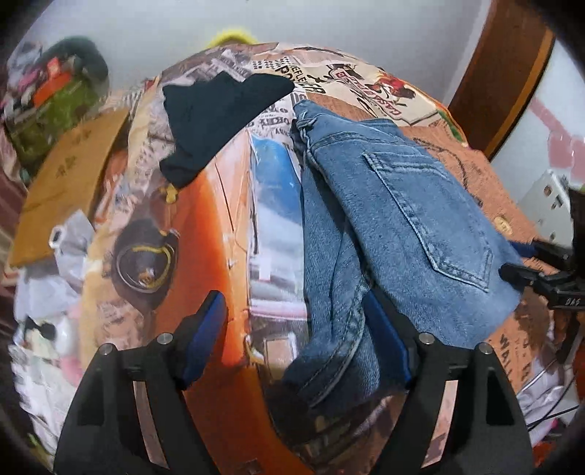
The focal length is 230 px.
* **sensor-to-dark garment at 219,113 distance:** 355 millimetres
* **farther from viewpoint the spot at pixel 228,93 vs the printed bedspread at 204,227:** The spot at pixel 228,93
